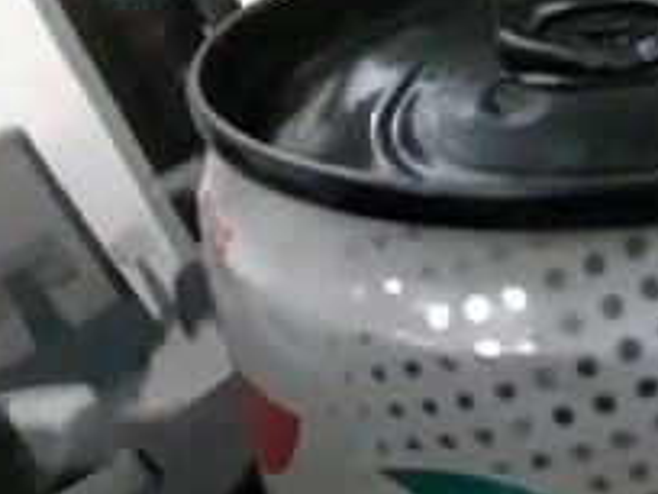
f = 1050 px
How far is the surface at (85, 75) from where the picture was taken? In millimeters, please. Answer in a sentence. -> In camera coordinates, the surface at (85, 75) has a depth of 3575 millimeters.
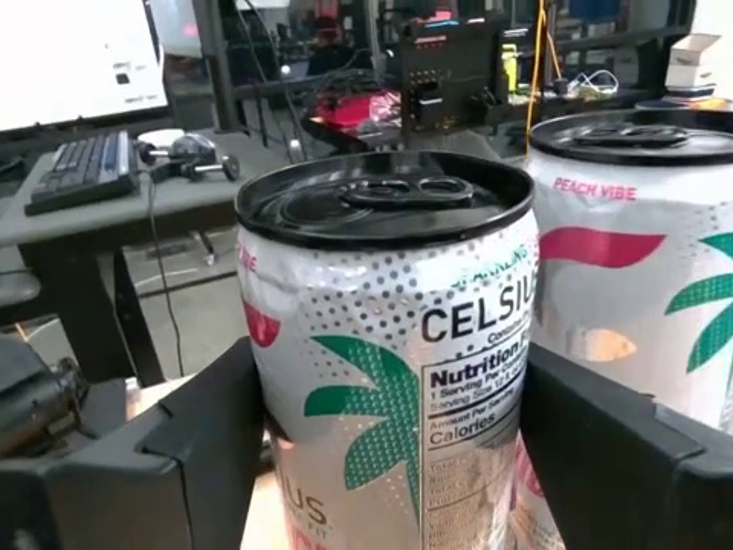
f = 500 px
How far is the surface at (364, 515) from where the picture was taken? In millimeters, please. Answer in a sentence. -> In camera coordinates, the surface at (364, 515) has a depth of 91 millimeters.
